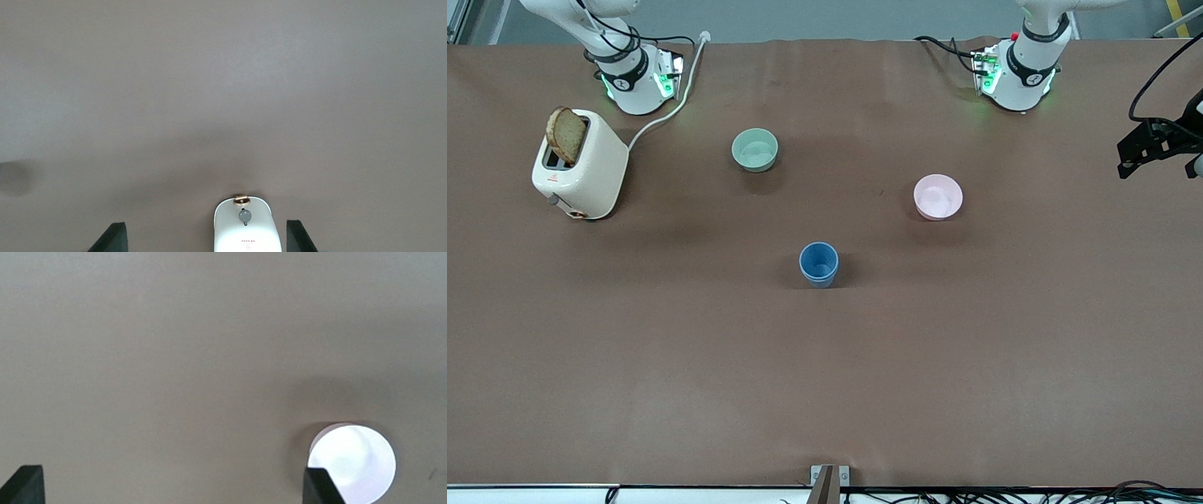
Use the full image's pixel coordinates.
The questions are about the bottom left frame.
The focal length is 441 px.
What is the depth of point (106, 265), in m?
0.615
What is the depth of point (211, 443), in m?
0.643
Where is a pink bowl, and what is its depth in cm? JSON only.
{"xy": [353, 464], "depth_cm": 64.1}
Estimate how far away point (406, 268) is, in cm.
60.2
